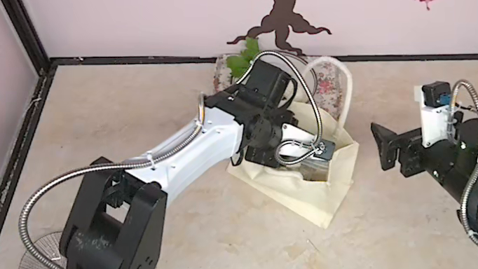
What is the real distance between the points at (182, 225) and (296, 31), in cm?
54.1
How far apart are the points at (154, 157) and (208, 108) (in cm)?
14.3
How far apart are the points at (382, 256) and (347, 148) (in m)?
0.21
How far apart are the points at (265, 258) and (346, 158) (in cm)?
23.2
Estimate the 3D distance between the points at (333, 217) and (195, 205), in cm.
26.7
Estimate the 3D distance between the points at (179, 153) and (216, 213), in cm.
42.0
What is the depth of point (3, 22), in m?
1.11
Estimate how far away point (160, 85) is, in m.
1.20
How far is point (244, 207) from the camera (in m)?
0.98
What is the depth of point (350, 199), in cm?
99.2
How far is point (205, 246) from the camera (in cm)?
93.9
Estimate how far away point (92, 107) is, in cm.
115.0
